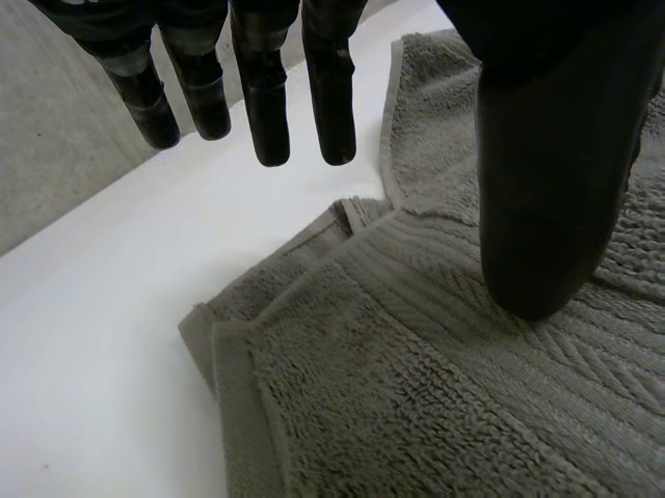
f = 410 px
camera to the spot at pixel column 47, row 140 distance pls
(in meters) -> 0.477 meters
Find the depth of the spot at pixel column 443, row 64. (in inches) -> 9.4 inches
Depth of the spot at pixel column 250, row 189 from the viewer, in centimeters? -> 34.9 centimeters
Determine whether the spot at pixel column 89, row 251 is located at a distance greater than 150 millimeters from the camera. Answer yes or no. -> yes
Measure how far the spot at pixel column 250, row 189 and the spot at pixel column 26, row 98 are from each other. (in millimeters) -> 319 millimeters
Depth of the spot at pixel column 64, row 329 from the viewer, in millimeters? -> 278 millimeters
